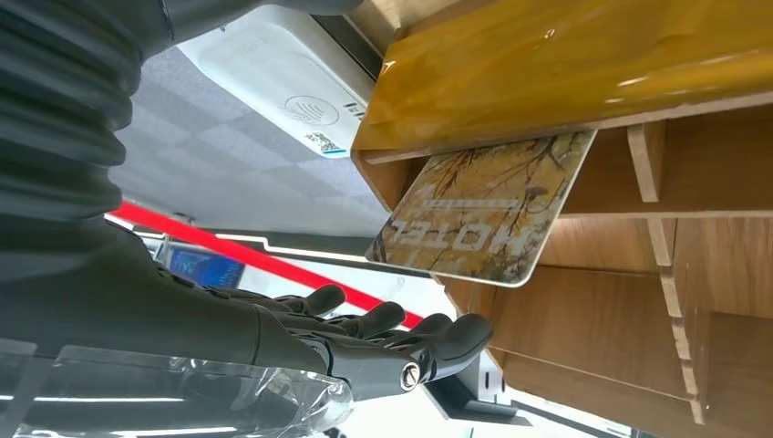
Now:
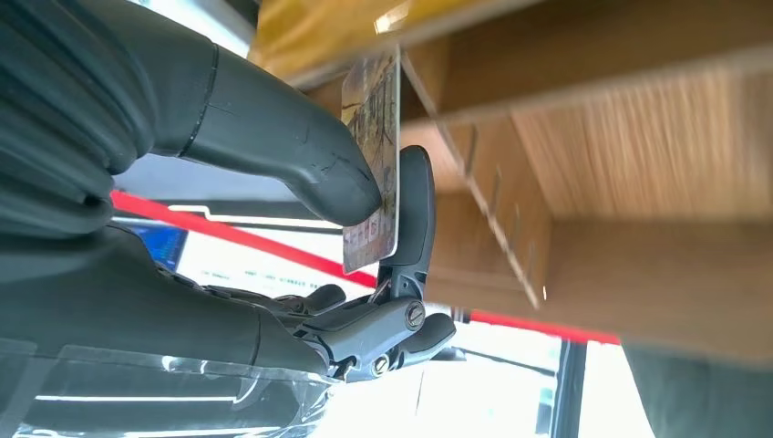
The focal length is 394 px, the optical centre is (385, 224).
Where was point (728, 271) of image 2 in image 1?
out of view
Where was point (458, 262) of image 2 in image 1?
[580, 350]
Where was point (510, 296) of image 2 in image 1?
[655, 403]
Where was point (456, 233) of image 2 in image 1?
[576, 310]
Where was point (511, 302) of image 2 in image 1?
[658, 413]
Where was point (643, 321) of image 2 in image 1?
out of view
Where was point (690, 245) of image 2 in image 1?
out of view
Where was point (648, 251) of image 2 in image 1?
out of view
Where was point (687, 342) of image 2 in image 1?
out of view
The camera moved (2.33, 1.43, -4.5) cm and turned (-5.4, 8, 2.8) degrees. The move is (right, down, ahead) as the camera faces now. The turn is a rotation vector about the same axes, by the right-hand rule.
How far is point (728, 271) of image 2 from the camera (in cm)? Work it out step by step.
Same point in image 1: out of view, so can't triangulate
Depth by eye ≈ 19.1 cm
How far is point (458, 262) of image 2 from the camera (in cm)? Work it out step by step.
Same point in image 1: (580, 350)
Lens distortion: small
With the camera's turn undone = (580, 350) rotated by (5.4, -8, -2.8) degrees = (516, 297)
Shift in x = 516 - 458 = 58 px
Pixels from centre = 516 - 385 = 131 px
Depth = (focal length · move right - pixels from centre · move ahead) / shift = (394 · 2.33 - 131 · (-4.5)) / 58 = (918.02 - (-589.5)) / 58 = 1507.52 / 58 = 26.0 cm
